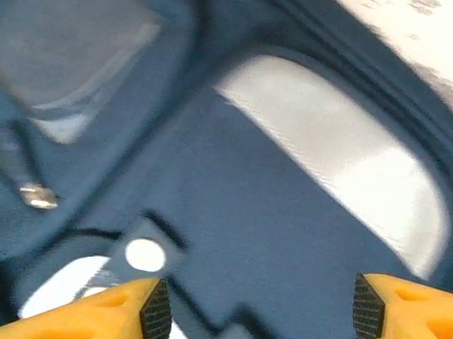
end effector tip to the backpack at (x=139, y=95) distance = 12.5 centimeters
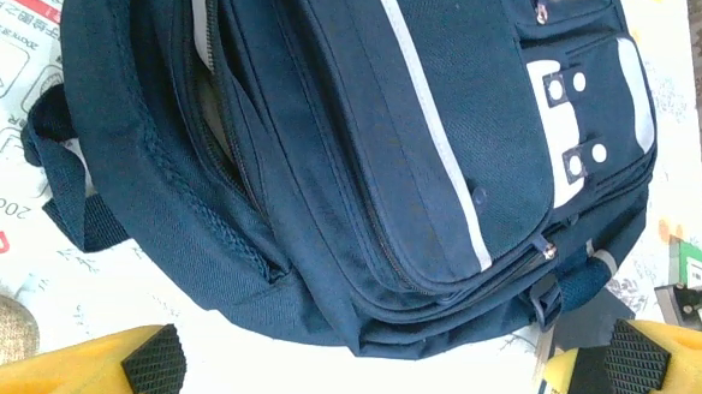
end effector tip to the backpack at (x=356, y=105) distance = 14.4 centimeters
